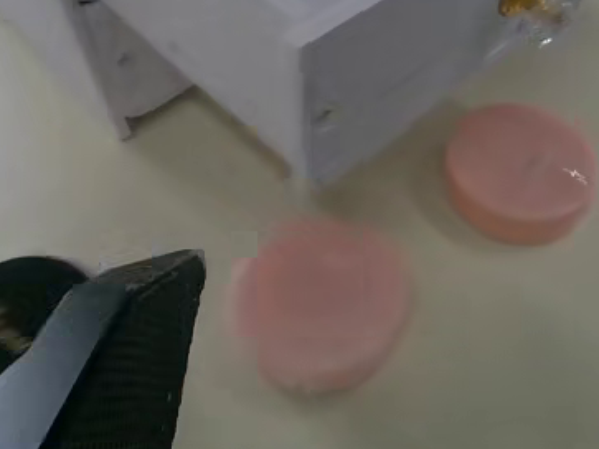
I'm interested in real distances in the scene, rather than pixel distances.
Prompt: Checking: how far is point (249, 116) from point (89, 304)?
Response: 94 mm

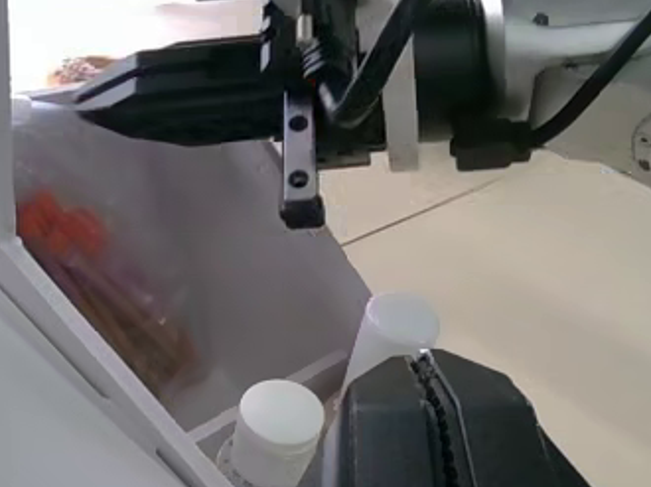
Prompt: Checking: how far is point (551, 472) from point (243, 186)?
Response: 231 mm

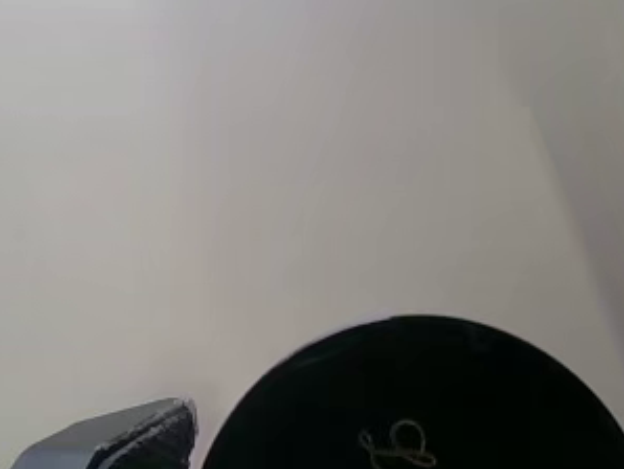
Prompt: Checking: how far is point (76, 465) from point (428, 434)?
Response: 32 mm

